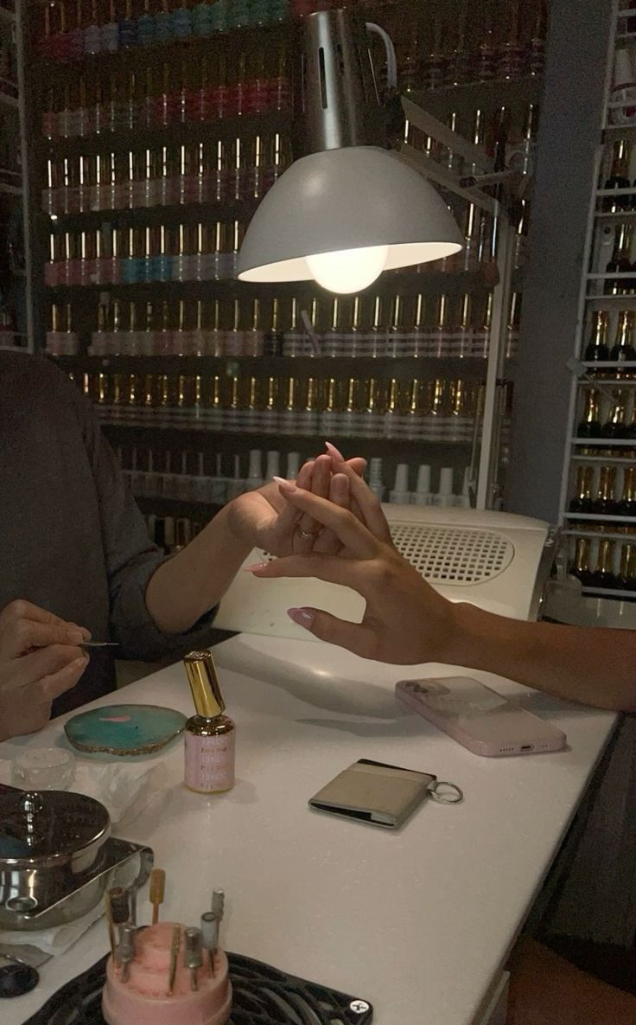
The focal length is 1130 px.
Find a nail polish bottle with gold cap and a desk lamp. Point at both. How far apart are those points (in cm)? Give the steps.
Nail polish bottle with gold cap: pixel (208, 730), depth ≈ 70.0 cm
Desk lamp: pixel (343, 177), depth ≈ 73.0 cm
Gap in the image plane ≈ 36.1 cm
Depth gap = 73.0 − 70.0 = 3.0 cm
Straight-line distance = √(gap in the image plane² + depth gap²) = √(36.1² + 3.0²) = 36.2 cm
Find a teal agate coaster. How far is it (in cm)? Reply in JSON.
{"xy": [124, 729], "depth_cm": 77.8}
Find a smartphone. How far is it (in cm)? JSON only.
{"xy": [480, 718], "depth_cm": 80.9}
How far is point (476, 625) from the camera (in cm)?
86.8
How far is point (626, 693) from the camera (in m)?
0.845
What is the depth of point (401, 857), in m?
0.642
